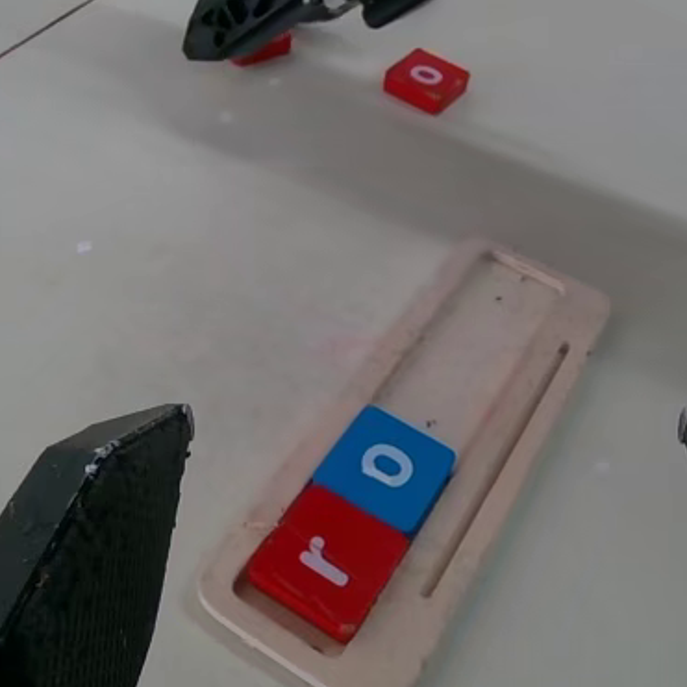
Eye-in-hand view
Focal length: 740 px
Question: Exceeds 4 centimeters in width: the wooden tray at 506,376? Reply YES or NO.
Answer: YES

